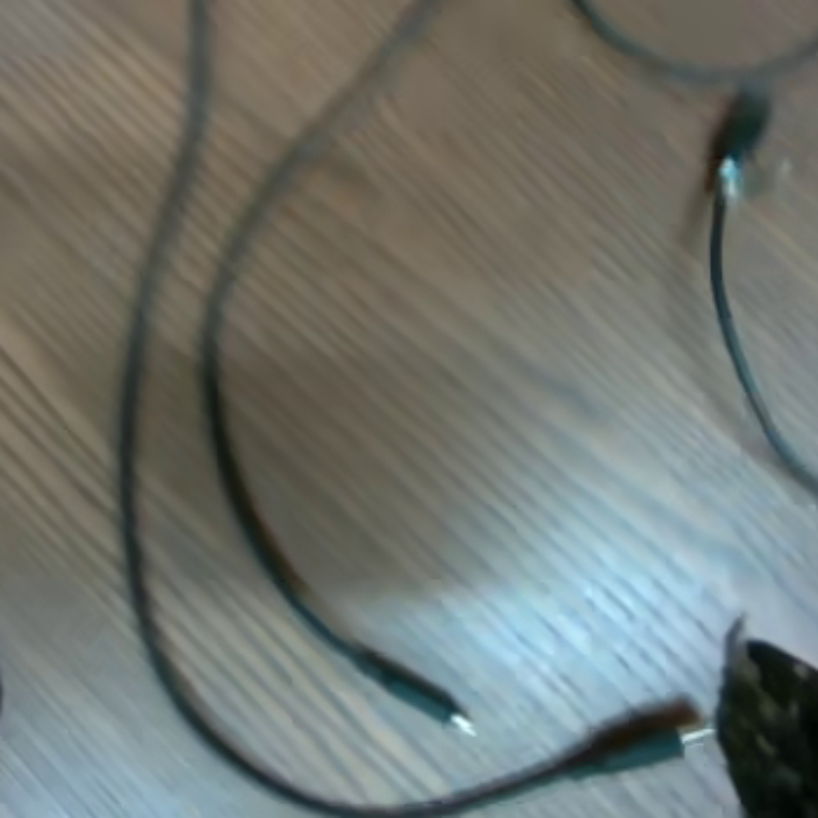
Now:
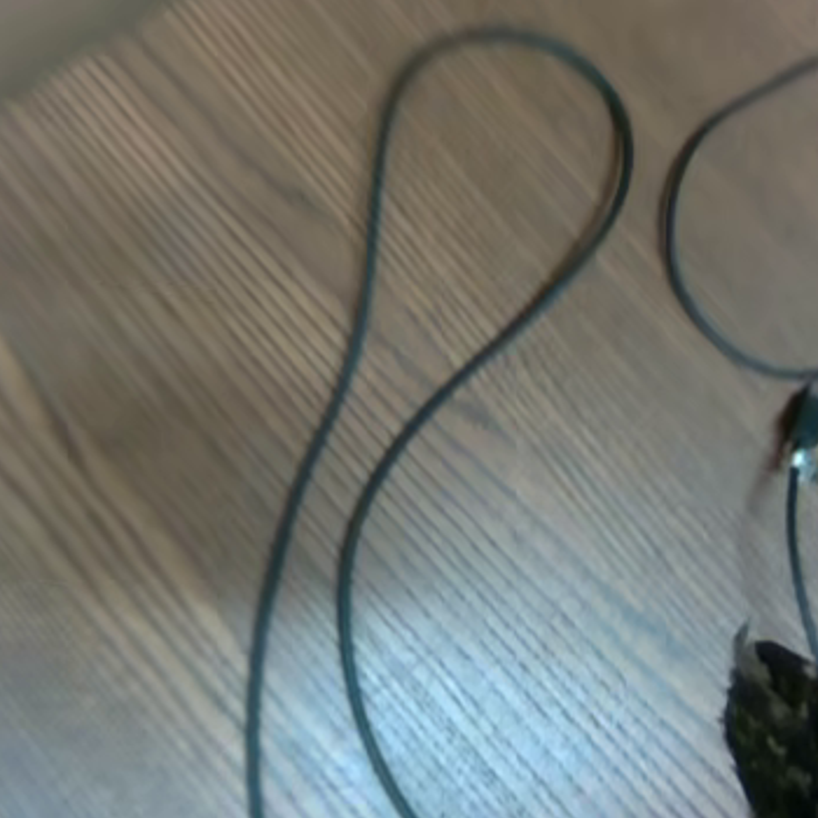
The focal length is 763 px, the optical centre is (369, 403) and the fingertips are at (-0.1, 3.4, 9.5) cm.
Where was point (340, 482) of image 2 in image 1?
[194, 260]
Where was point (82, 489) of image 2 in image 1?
out of view
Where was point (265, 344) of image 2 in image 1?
[100, 121]
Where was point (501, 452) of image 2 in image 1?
[371, 206]
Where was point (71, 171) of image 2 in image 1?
out of view
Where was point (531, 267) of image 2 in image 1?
out of view
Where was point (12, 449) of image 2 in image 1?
out of view
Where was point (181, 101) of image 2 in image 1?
out of view
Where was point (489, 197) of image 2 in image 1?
out of view
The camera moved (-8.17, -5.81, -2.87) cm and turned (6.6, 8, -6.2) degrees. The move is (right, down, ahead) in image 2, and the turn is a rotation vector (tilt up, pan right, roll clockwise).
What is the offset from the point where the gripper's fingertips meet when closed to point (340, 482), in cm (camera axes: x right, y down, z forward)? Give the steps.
Match in image 1: (194, 260)
Lens distortion: small
Without the rotation = (194, 260) rotated by (-6.6, -8, 6.2) degrees = (94, 321)
Disparity in x = 94 - 340 = -246 px
Pixels from centre = 94 - 369 = -275 px
Depth = (focal length · move right - pixels from centre · move ahead) / disparity = (763 · (-8.17) - (-275) · (-2.87)) / (-246) = (-6233.71 - 789.25) / (-246) = -7022.96 / (-246) = 28.5 cm
Right of the camera = (x - centre x) · depth / focal length = (340 - 369) · 28.5 / 763 = -1.1 cm
Down from the camera = (y - centre y) · depth / focal length = (482 - 403) · 28.5 / 763 = 3.0 cm
Offset = (right, down, depth) - fingertips = (-1.1, 3.0, 28.5) - (-0.1, 3.4, 9.5) = (-1.0, -0.4, 19.0) cm
Between the fingers? no
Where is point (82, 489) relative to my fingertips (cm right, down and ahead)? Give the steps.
Match in image 1: out of view, so can't triangulate
Depth by eye ≈ 27.2 cm
Right of the camera = (x - centre x) · depth / focal length = (82 - 369) · 27.2 / 763 = -10.2 cm
Down from the camera = (y - centre y) · depth / focal length = (489 - 403) · 27.2 / 763 = 3.1 cm
Offset = (right, down, depth) - fingertips = (-10.2, 3.1, 27.2) - (-0.1, 3.4, 9.5) = (-10.1, -0.3, 17.7) cm
Between the fingers? no
